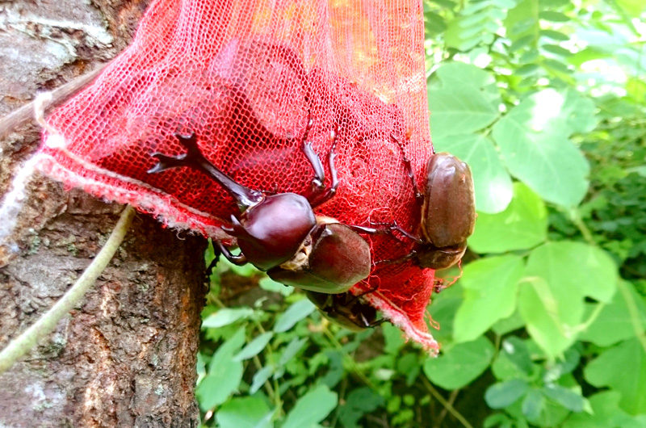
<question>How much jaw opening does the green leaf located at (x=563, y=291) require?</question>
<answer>The breadth of the green leaf located at (x=563, y=291) is about 8.0 centimetres.</answer>
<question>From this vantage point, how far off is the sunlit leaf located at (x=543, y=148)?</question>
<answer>The estimated depth of the sunlit leaf located at (x=543, y=148) from the camera is 43.6 centimetres.</answer>
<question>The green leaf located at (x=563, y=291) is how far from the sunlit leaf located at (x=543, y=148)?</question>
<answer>The distance of the sunlit leaf located at (x=543, y=148) from the green leaf located at (x=563, y=291) is about 10.6 centimetres.</answer>
